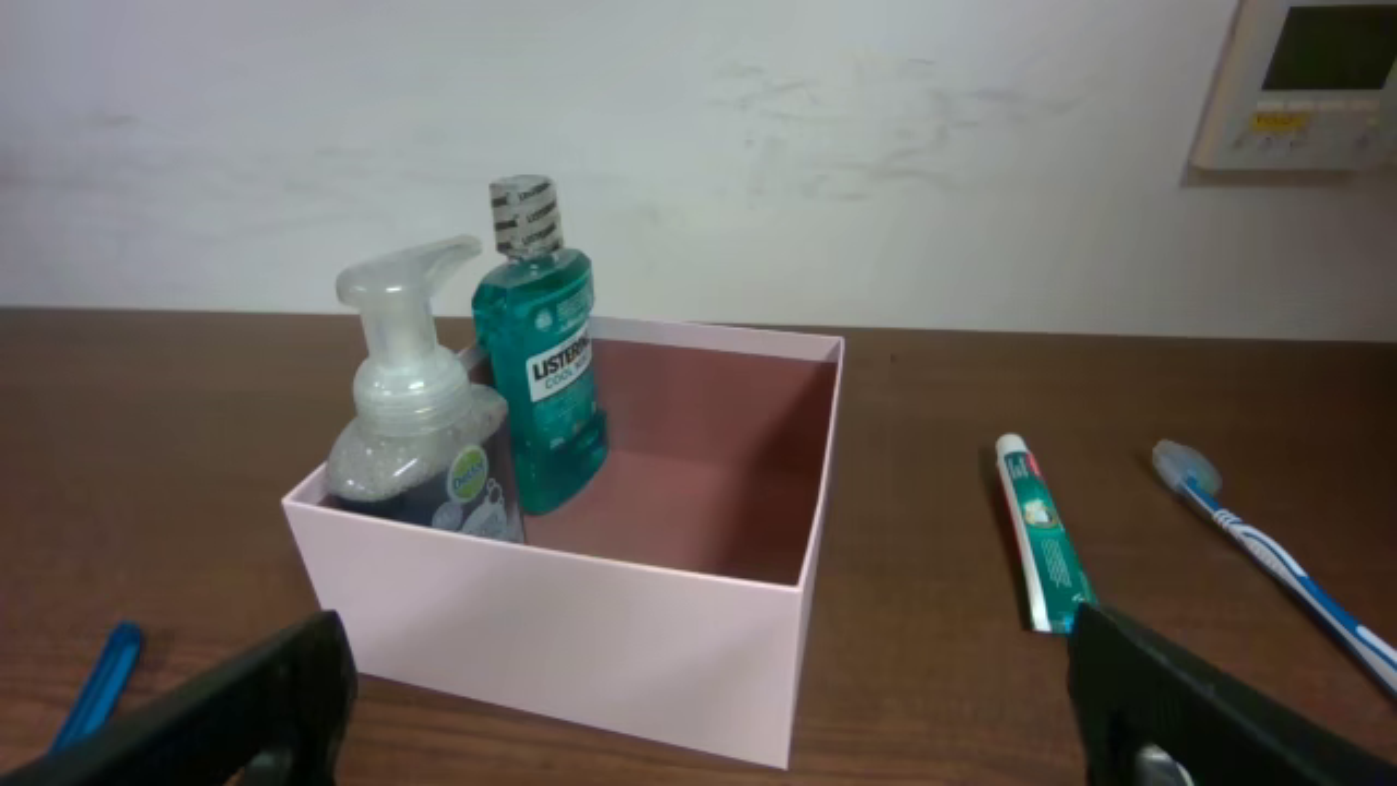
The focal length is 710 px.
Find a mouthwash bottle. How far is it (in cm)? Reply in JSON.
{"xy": [531, 304], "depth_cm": 33.6}
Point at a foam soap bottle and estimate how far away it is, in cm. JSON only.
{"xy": [420, 470], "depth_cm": 26.4}
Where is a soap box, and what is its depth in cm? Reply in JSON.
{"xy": [618, 625], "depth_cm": 24.2}
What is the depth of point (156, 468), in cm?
43.9
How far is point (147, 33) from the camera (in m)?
0.557
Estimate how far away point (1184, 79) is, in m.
0.507
